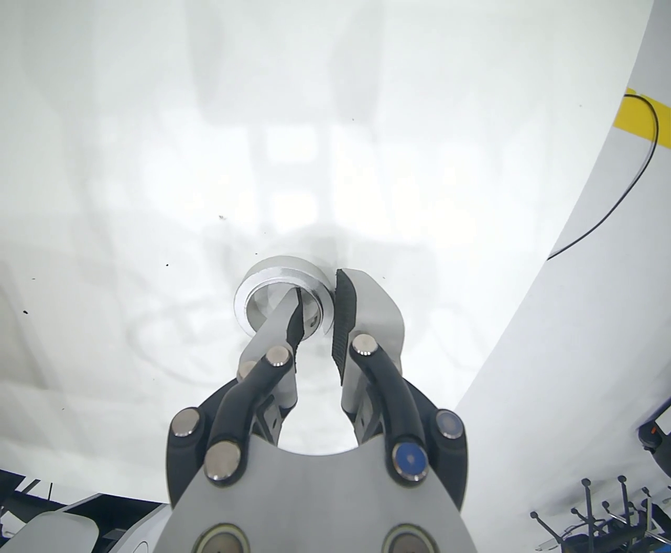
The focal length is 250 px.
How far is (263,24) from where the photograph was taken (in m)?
0.079

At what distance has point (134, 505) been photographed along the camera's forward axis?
614mm

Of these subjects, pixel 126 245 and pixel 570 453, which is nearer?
pixel 126 245

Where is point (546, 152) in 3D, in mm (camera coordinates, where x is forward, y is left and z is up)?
(102, -91, 55)

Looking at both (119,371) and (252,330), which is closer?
(252,330)

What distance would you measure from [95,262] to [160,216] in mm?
47

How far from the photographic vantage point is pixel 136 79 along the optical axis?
0.085 metres

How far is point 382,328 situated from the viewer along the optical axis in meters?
0.082

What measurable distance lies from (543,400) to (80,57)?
1547 mm

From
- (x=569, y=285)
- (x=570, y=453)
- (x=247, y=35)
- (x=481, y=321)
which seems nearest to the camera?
(x=247, y=35)

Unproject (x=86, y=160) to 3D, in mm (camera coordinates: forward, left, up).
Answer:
(98, 103, 50)

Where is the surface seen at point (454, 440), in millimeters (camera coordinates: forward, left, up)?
(62, -30, -40)

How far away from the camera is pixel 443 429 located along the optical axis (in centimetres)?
6.4

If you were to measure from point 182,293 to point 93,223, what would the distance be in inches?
2.00

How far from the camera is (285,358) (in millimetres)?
77

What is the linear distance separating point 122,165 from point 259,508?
129 mm

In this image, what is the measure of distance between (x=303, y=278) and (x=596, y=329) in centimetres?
129.9

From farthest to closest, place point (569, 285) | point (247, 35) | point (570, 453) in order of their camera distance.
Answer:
point (570, 453), point (569, 285), point (247, 35)

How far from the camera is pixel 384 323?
0.274 ft

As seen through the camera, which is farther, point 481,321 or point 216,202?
point 481,321

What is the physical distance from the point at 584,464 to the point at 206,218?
237.7 cm

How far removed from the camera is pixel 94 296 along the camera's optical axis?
0.433ft

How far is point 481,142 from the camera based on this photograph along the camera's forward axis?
0.328 feet
